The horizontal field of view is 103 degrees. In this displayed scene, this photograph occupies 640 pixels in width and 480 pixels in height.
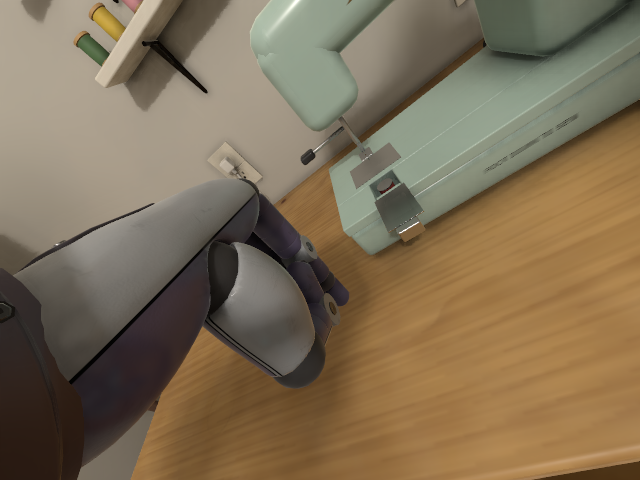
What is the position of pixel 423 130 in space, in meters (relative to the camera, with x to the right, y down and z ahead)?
(0.135, -0.143, 0.332)

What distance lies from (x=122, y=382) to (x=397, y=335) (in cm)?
26.0

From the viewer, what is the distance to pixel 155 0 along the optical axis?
1.289 ft

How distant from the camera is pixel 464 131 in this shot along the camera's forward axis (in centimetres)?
28.0

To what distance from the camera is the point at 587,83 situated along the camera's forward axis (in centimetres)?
22.9

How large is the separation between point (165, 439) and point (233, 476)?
20.2 cm

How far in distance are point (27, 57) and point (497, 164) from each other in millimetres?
821

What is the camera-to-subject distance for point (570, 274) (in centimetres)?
20.5

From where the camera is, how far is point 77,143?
1.932 ft

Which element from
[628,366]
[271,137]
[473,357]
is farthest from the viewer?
[271,137]

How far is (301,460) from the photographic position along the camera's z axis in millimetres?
256

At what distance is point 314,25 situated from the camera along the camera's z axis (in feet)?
0.777

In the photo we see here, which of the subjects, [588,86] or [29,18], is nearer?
[588,86]

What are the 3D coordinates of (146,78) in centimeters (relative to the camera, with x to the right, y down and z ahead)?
(-35.4, -33.0, 52.0)

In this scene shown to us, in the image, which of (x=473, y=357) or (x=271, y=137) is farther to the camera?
(x=271, y=137)

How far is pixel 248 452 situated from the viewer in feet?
0.989

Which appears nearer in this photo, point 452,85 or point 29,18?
point 452,85

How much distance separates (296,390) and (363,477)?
0.380 feet

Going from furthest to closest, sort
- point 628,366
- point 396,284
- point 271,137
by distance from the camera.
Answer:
point 271,137 > point 396,284 > point 628,366

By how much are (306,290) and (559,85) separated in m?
0.298

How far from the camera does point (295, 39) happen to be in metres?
0.242

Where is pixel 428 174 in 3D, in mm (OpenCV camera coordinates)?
(118, -71, 277)

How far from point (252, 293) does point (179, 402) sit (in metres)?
0.516
